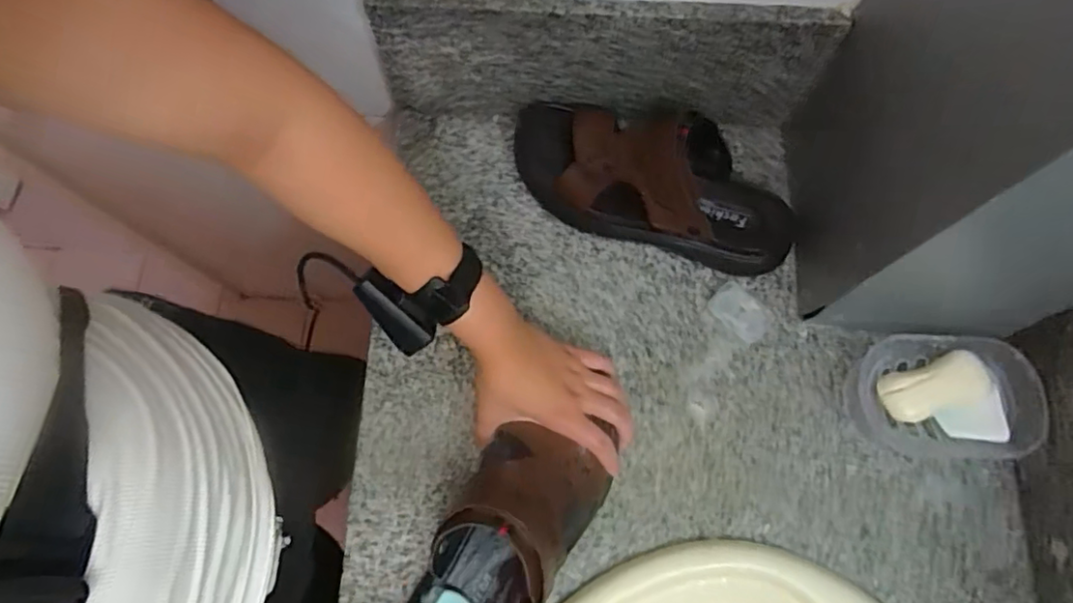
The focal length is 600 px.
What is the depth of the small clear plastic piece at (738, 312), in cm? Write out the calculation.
Endpoints: (715, 292), (765, 334)
Real size ~ 6.3 cm
Size in the image = sqrt((765 - 715)**2 + (334 - 292)**2) = 65 px
Distance = focal length * real size / size in the image = 600 * 6.3 / 65 = 58.2 cm
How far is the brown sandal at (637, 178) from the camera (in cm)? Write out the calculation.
Endpoints: (513, 137), (794, 218)
Real size ~ 28.1 cm
Size in the image = sqrt((794 - 513)**2 + (218 - 137)**2) = 292 px
Distance = focal length * real size / size in the image = 600 * 28.1 / 292 = 57.7 cm
